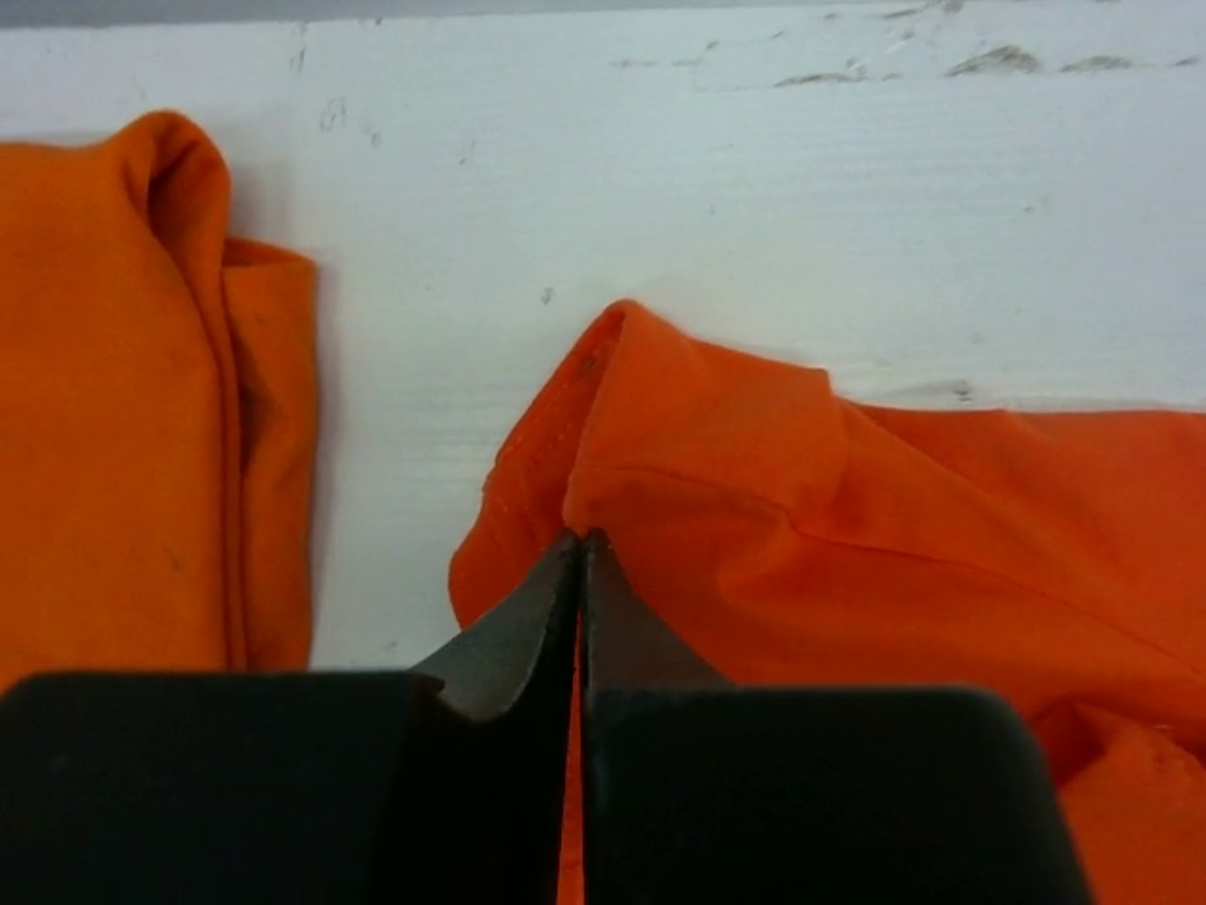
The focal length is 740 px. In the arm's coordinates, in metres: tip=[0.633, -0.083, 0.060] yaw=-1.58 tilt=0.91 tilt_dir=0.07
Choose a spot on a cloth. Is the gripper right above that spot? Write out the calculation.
Cloth: pixel (822, 538)
Going straight down, the gripper lands at: (594, 564)
Offset right in the image ~ 0.054 m
Offset up in the image ~ 0.007 m
Image right, in the arm's axes = (cos(yaw), sin(yaw)) = (cos(-1.58), sin(-1.58)) = (-0.009, -1.000)
Image up, in the arm's axes = (-sin(yaw), cos(yaw)) = (1.000, -0.009)
Move = offset right * image right + offset up * image up = 0.054 * (-0.009, -1.000) + 0.007 * (1.000, -0.009) = (0.007, -0.054) m
New position = tip + move = (0.633, -0.083) + (0.007, -0.054) = (0.640, -0.137) m
Distance to move = sqrt(0.007**2 + (-0.054)**2) = 0.054 m
Lined up (within 0.02 m)? 0.054 >= 0.02, so no
